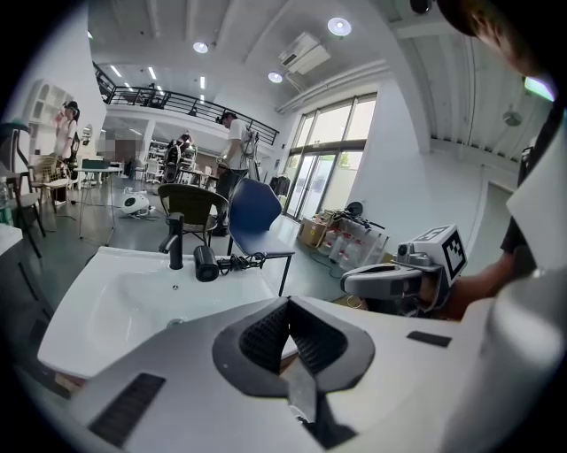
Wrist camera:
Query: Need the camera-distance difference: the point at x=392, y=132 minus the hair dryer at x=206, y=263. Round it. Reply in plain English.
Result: From the viewpoint, the point at x=392, y=132 is farther than the hair dryer at x=206, y=263 by approximately 1.5 m.
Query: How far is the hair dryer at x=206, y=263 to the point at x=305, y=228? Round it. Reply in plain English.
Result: The vector from the hair dryer at x=206, y=263 to the point at x=305, y=228 has a length of 2.4 m.
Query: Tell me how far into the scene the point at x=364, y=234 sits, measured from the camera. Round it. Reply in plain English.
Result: In this image, the depth of the point at x=364, y=234 is roughly 1.9 m.
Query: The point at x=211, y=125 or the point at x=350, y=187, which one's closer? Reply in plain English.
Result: Between the point at x=350, y=187 and the point at x=211, y=125, the one more in the foreground is the point at x=350, y=187.
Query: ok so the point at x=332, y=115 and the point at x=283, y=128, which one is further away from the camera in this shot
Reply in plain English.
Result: Measured from the camera, the farther of the point at x=332, y=115 and the point at x=283, y=128 is the point at x=283, y=128.
